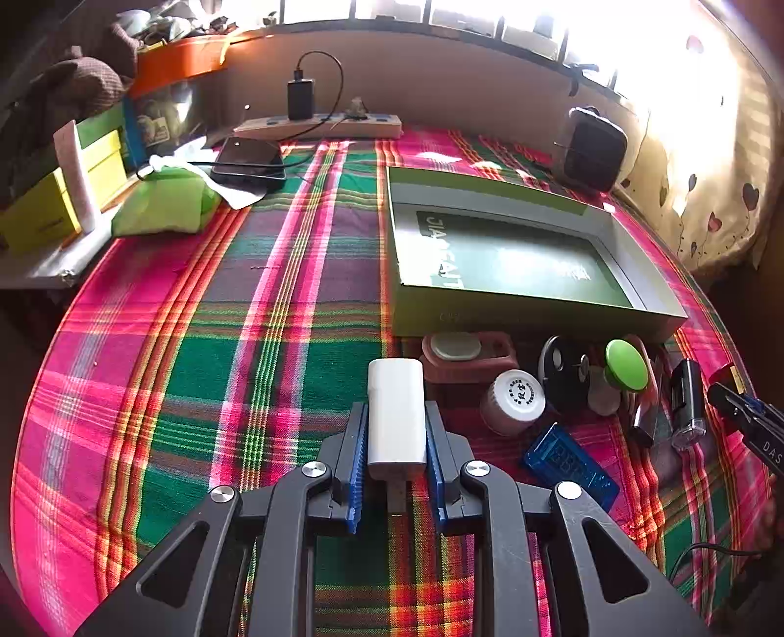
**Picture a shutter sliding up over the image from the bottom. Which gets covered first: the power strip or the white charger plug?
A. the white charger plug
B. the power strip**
A

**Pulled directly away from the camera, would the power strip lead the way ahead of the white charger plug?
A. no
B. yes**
B

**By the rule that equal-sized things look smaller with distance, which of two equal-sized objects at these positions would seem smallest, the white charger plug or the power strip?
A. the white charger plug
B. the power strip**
B

